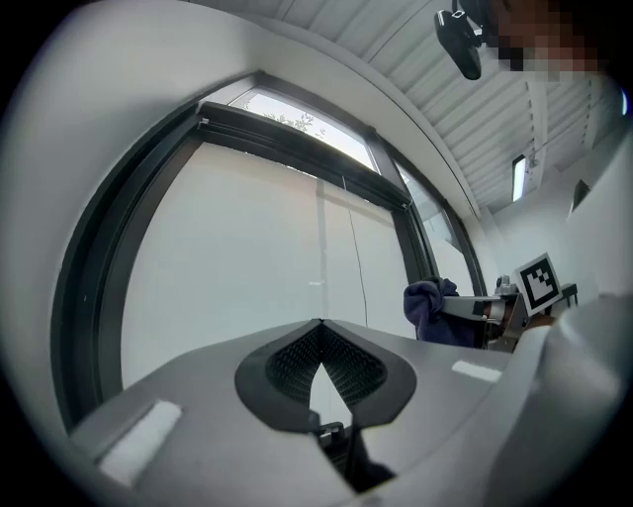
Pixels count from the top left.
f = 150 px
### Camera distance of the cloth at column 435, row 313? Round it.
The depth is 0.18 meters.

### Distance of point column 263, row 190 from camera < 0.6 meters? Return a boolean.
True

